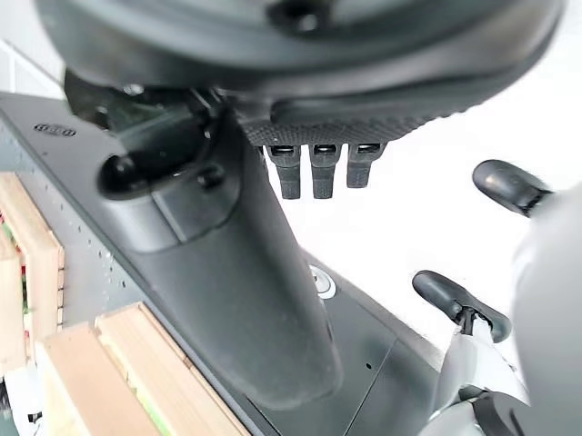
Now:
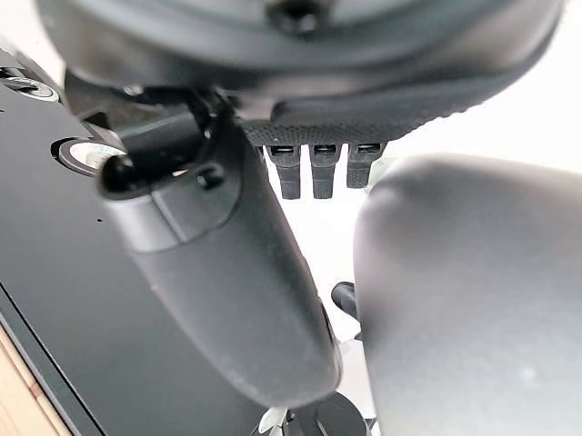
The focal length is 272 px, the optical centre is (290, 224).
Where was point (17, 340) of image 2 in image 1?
[162, 319]
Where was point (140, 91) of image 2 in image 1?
on the gripper
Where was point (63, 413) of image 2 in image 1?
[204, 373]
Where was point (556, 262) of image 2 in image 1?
out of view
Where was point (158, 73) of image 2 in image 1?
on the gripper
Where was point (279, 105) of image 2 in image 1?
on the gripper
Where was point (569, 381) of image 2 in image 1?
out of view
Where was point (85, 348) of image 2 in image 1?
hidden
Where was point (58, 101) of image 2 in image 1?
hidden
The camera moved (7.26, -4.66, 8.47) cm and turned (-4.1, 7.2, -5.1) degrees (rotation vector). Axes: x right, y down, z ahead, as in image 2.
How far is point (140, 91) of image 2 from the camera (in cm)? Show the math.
Match in image 1: it moves with the camera, so can't triangulate
Estimated depth: about 5.2 cm
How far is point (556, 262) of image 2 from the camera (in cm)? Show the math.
Match in image 1: out of view, so can't triangulate
Estimated depth: about 8.0 cm
